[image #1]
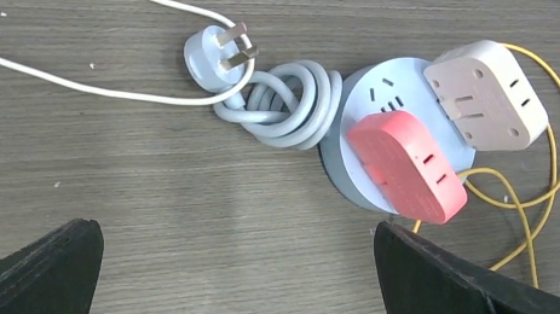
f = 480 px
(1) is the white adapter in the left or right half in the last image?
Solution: right
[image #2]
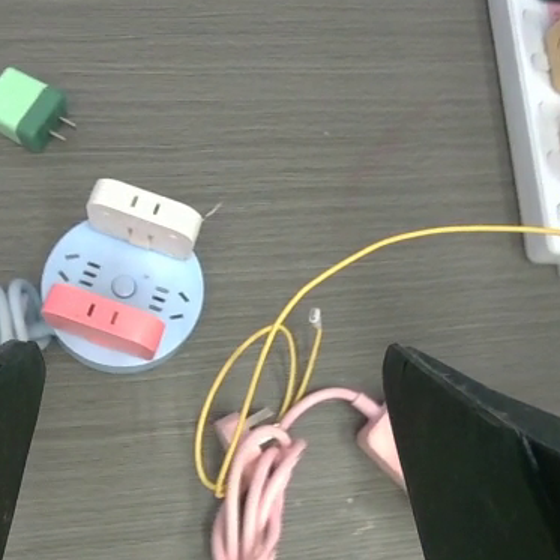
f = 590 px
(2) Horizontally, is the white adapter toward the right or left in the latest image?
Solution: left
